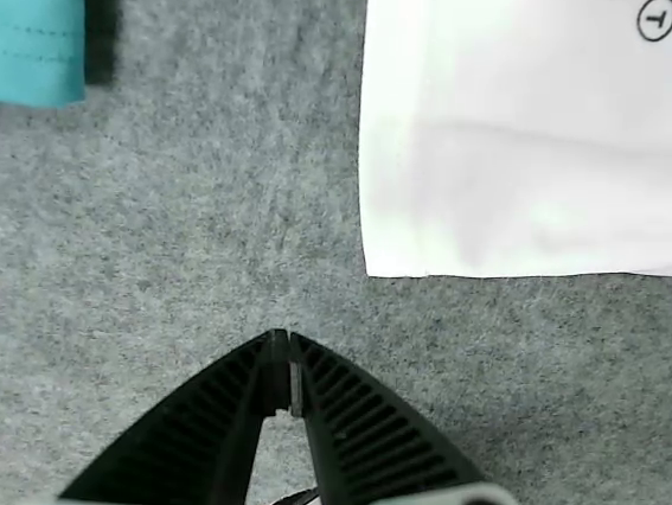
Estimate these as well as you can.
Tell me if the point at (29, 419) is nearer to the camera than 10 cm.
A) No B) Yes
A
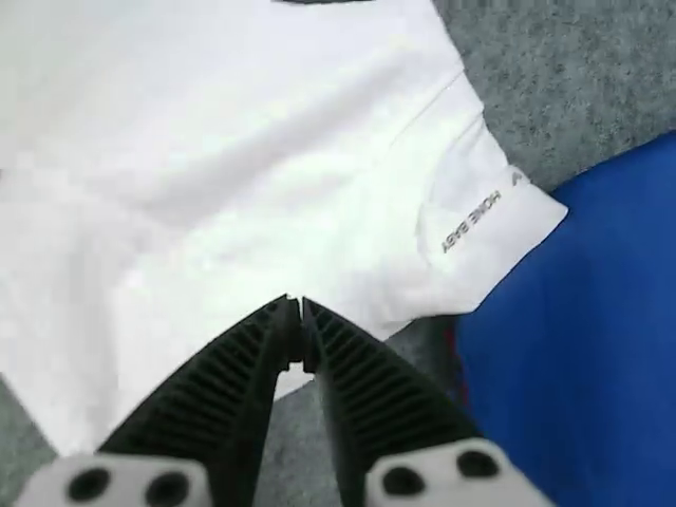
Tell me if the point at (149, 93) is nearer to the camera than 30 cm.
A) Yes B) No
A
